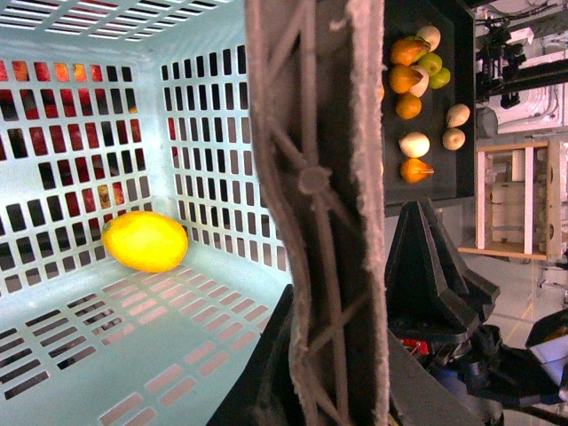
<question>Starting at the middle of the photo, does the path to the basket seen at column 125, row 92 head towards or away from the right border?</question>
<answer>away from</answer>
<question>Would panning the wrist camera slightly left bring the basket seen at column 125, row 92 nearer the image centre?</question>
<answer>yes</answer>
